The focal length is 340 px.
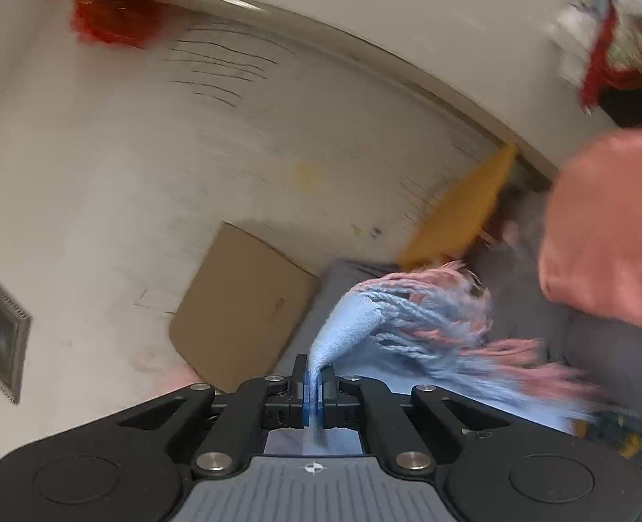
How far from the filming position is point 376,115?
0.90 metres

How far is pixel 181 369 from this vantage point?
0.79 meters

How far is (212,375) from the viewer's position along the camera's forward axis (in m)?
0.76

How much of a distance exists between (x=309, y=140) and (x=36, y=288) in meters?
1.04

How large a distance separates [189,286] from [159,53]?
786 mm

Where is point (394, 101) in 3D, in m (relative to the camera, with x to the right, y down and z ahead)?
(0.218, -0.472, 0.901)

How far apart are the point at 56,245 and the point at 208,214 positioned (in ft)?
1.86

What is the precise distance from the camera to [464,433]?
0.06 meters

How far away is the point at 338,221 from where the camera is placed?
0.91 metres

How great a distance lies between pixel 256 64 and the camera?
88.0cm

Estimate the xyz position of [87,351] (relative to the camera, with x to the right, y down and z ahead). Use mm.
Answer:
(-748, 277, 858)

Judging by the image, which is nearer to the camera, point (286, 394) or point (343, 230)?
point (286, 394)

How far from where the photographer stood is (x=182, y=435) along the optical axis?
0.06 m

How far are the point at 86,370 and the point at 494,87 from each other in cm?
133.9

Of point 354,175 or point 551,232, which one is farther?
point 354,175

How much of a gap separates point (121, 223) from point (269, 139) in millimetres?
500

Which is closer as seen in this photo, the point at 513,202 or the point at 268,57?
the point at 513,202

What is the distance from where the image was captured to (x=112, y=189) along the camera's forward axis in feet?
2.85

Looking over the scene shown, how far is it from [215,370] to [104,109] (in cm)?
91.1

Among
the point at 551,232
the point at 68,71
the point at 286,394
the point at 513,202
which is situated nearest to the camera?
the point at 286,394

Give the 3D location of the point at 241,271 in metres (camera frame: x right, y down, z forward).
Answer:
(-0.184, 0.023, 0.767)

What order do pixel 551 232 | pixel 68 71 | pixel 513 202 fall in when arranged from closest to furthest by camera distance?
pixel 551 232
pixel 513 202
pixel 68 71

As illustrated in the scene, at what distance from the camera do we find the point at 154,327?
0.87 metres
